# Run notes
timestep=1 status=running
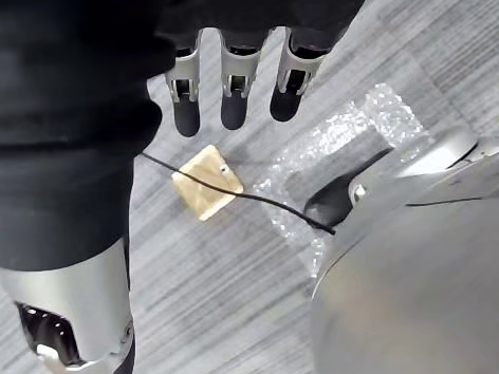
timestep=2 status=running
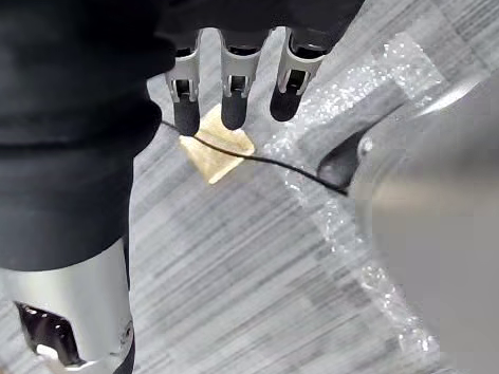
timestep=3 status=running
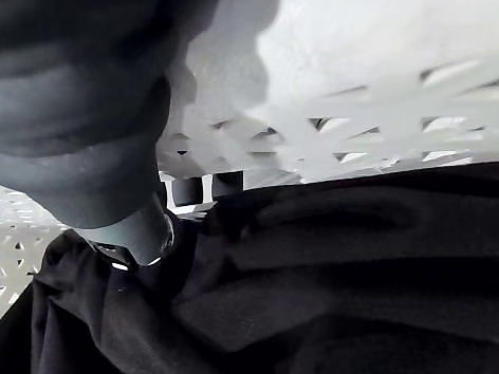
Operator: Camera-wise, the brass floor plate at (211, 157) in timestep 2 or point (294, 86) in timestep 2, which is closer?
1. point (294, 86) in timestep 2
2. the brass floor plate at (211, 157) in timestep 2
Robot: 1
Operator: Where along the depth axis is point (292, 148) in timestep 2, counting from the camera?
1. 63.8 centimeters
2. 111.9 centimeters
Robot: 1
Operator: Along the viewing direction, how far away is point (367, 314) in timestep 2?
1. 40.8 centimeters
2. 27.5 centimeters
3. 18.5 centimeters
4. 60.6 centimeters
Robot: 4
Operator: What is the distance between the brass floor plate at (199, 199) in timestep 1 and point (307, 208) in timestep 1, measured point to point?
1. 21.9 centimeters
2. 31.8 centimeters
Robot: 1
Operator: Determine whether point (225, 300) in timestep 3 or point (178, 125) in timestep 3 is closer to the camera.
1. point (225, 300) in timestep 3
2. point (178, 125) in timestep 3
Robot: 2
